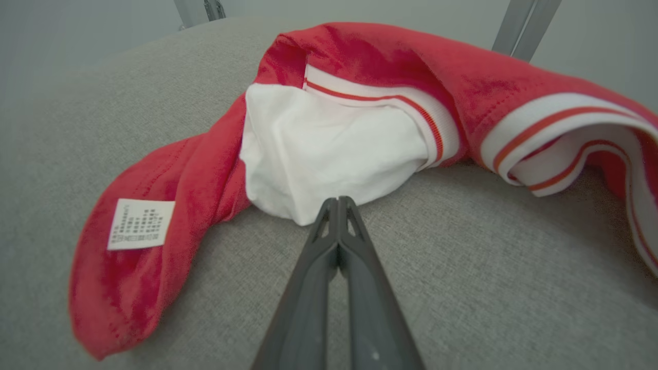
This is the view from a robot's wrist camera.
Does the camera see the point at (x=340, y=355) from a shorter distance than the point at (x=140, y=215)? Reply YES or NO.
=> YES
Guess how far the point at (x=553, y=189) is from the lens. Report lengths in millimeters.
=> 125 millimeters
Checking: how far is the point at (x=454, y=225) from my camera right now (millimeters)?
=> 138 millimeters
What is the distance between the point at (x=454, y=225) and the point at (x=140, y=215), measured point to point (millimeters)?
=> 162 millimeters
